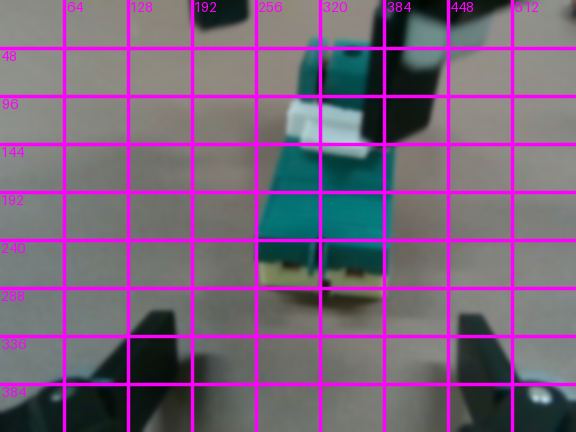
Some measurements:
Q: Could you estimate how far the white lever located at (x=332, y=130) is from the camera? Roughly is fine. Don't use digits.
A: Seventeen centimetres.
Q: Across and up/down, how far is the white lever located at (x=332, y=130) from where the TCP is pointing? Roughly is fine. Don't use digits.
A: Right by one centimetre, up by seven centimetres.
